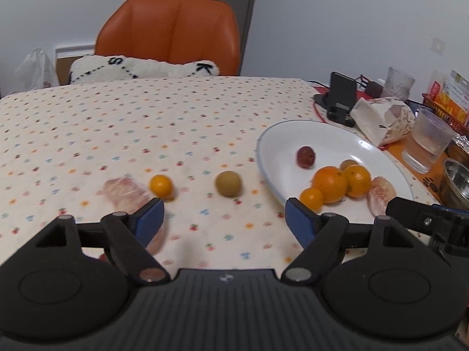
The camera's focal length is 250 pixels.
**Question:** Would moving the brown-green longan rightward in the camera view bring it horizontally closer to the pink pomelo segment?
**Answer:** yes

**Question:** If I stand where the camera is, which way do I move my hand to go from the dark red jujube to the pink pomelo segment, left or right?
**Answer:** right

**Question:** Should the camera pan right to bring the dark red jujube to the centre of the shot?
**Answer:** yes

